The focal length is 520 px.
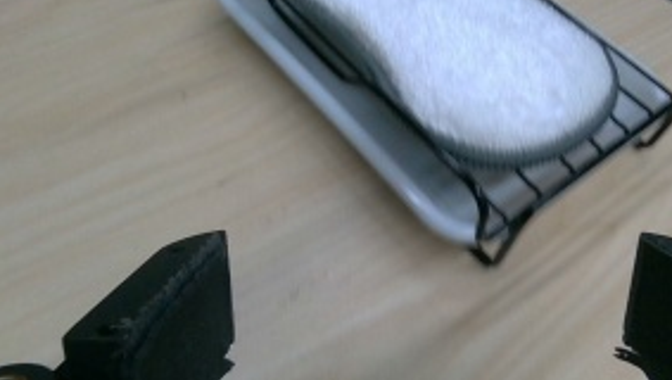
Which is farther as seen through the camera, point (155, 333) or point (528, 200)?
point (528, 200)

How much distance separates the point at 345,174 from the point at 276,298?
0.062m

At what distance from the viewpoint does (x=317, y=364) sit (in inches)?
6.84

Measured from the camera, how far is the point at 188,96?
0.799 ft

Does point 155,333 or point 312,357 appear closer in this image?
point 155,333

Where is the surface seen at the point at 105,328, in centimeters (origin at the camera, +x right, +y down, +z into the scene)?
(-2.9, 1.8, 6.8)

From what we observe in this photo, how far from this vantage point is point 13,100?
0.781 feet

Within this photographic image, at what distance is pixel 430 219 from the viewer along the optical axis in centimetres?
18.0

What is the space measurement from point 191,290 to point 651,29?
1.019 ft

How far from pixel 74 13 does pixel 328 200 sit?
6.54 inches

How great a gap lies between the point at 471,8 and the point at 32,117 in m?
0.188

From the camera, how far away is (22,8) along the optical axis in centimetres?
27.3

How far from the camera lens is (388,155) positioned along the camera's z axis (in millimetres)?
195

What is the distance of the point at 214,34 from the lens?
0.879 feet

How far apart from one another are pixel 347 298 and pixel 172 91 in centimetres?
12.8

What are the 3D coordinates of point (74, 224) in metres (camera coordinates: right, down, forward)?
(-0.098, 0.013, 0.203)

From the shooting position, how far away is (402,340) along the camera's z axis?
17.9cm

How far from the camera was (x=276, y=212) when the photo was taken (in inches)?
8.21

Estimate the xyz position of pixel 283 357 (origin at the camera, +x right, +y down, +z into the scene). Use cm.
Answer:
(-1.8, 5.7, 17.5)

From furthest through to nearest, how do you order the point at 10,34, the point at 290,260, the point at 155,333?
the point at 10,34 > the point at 290,260 > the point at 155,333

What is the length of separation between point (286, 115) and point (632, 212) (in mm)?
159

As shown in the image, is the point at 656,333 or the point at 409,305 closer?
the point at 656,333

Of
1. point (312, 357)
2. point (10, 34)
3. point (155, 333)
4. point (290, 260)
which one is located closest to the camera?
point (155, 333)
